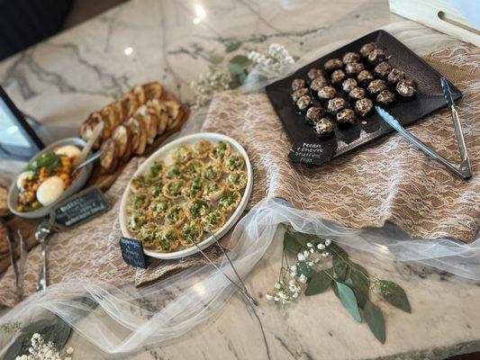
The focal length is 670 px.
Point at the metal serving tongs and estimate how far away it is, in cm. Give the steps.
Position in the image: (425, 148)
Opposite edges: (375, 106), (471, 172)
Span in pixels = sqrt((471 - 375)^2 + (172 - 106)^2) = 116 px
Actual span ≈ 20.0 cm
Depth = focal length * actual span / span in pixels = 670 * 20.0 / 116 = 115.5 cm
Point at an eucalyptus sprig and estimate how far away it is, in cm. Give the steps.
Position in the image: (335, 280)
Opposite edges: (283, 253), (409, 310)
Span in pixels = sqrt((409 - 283)^2 + (310 - 253)^2) = 138 px
Actual span ≈ 23.6 cm
Depth = focal length * actual span / span in pixels = 670 * 23.6 / 138 = 114.6 cm
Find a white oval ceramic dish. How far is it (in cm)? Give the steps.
Position in the image: (168, 160)
Opposite edges: (144, 250), (236, 141)
Span in pixels = sqrt((236 - 144)^2 + (250 - 141)^2) = 143 px
Actual span ≈ 30.5 cm
Depth = focal length * actual span / span in pixels = 670 * 30.5 / 143 = 142.9 cm
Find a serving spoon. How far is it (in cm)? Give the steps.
Position in the image: (88, 145)
Opposite edges: (75, 167), (103, 122)
Span in pixels = sqrt((103 - 75)^2 + (167 - 122)^2) = 53 px
Actual span ≈ 12.2 cm
Depth = focal length * actual span / span in pixels = 670 * 12.2 / 53 = 154.2 cm
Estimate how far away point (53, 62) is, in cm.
200.0
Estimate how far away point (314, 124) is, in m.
1.332
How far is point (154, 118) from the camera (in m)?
1.565
